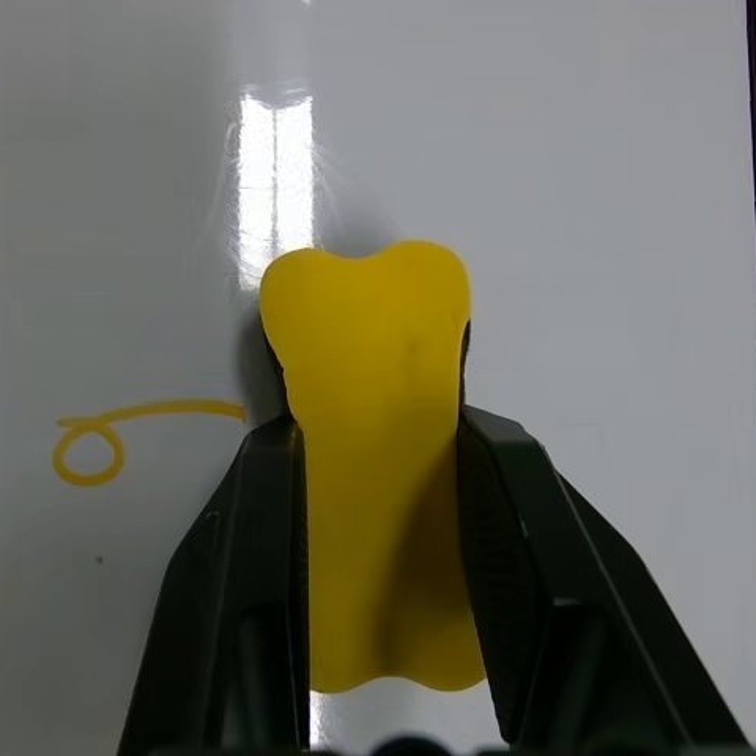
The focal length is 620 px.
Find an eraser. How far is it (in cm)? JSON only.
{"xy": [374, 457], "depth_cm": 9.1}
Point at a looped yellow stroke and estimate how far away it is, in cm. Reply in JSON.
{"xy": [112, 441], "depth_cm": 10.9}
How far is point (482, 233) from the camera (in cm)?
12.5
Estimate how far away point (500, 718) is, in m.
0.074
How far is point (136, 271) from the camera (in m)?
0.111
